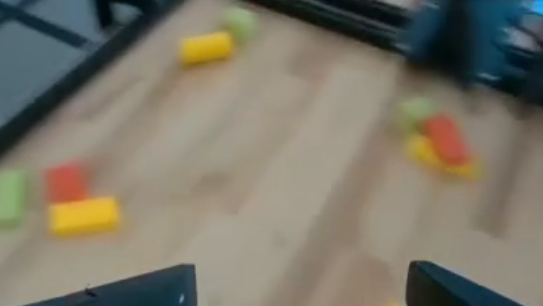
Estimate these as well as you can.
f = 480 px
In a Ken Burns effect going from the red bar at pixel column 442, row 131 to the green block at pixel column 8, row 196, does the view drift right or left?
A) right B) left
B) left
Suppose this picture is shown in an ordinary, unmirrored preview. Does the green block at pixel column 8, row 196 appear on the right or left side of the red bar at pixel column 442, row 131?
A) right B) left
B) left
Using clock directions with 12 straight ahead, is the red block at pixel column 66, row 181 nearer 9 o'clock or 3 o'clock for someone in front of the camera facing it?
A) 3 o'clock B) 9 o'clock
A) 3 o'clock
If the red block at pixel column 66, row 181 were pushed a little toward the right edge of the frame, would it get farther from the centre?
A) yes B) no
B) no
